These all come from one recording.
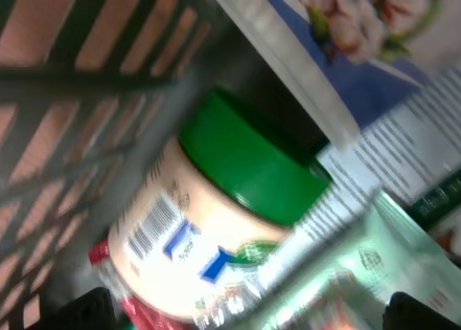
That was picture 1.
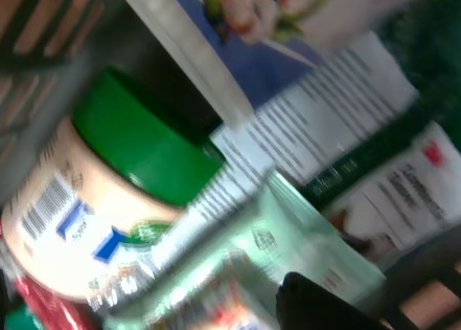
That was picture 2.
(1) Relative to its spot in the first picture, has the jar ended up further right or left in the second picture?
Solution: left
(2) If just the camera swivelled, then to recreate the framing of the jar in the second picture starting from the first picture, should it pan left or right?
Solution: right
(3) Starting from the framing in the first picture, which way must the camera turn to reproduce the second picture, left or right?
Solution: right
